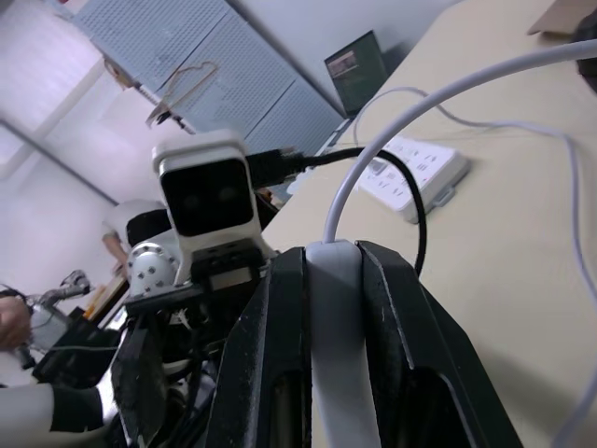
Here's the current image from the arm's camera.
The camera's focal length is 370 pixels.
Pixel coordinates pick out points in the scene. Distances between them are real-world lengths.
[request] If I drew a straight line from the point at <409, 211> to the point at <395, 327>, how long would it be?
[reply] 33.6 centimetres
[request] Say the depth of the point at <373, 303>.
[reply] 7.9 centimetres
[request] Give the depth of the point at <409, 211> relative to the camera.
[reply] 38.3 centimetres
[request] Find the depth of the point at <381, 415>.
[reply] 7.0 centimetres
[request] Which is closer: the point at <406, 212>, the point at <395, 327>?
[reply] the point at <395, 327>
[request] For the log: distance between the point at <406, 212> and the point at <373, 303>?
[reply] 32.3 centimetres
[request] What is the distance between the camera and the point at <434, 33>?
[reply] 71.6 centimetres
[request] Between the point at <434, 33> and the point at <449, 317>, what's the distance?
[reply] 79.8 centimetres
